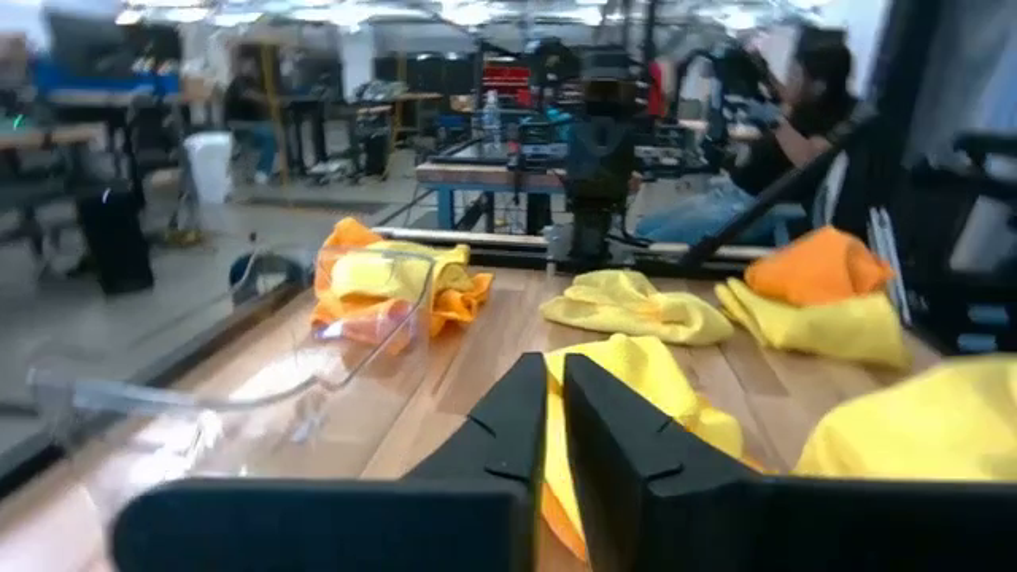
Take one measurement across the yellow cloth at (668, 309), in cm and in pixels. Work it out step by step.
Actual size ≈ 17.8 cm
Edges: (564, 293), (725, 318)
Size in the image = √((725 − 564)² + (318 − 293)²) = 163 px
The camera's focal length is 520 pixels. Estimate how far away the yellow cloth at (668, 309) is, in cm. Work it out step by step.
Depth = focal length × actual size ÷ size in the image = 520 × 17.8 ÷ 163 = 56.8 cm
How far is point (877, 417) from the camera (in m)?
0.346
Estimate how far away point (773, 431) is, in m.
0.405
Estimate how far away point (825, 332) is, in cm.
50.9
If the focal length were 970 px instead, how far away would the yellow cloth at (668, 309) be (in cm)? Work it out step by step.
Depth = focal length × actual size ÷ size in the image = 970 × 17.8 ÷ 163 = 105.9 cm
